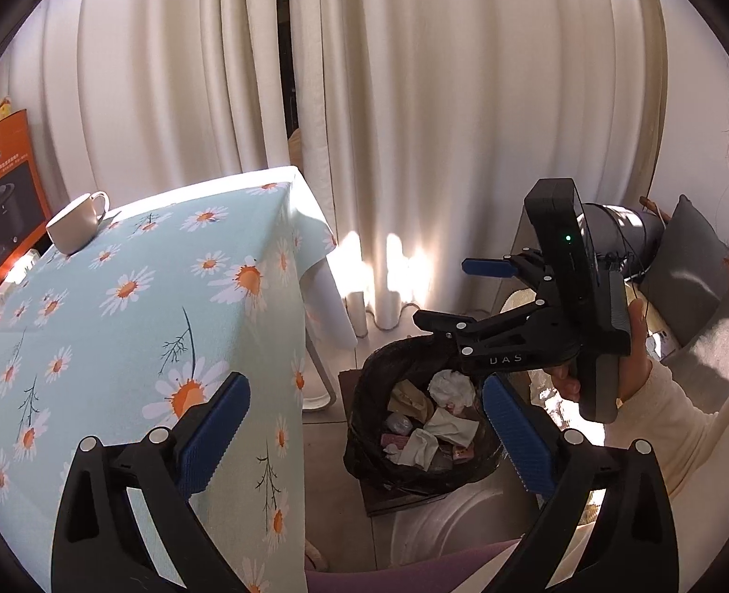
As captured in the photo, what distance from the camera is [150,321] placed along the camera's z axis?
176mm

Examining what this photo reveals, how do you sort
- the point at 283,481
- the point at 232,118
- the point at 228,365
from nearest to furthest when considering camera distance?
the point at 228,365, the point at 283,481, the point at 232,118

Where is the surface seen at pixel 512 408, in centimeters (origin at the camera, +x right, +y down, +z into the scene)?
(5.0, 3.8, 8.4)

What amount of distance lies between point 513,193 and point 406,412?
712 mm

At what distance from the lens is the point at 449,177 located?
781 mm

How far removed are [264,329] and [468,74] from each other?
2.566 feet

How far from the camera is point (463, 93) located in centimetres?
60.4

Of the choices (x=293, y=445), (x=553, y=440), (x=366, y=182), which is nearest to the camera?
(x=553, y=440)

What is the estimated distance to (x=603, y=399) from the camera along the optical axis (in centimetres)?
17.7

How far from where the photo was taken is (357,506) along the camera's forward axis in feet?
2.10

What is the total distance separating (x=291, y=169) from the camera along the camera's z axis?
408mm

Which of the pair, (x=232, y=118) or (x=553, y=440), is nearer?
(x=553, y=440)

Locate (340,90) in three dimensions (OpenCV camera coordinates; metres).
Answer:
(-0.057, -0.490, 0.565)

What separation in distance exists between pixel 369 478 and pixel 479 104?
34.14 inches

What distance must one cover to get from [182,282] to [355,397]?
0.30 meters

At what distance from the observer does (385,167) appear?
73.2 cm

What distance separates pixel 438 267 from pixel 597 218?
0.56m

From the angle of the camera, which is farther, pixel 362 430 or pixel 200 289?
pixel 362 430

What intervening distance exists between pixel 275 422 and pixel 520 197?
0.90 meters

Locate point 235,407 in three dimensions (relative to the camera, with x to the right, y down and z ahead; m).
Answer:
(-0.049, 0.042, 0.097)

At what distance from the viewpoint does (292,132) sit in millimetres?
706

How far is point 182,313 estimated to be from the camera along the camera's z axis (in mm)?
181

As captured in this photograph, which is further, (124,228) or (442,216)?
(442,216)
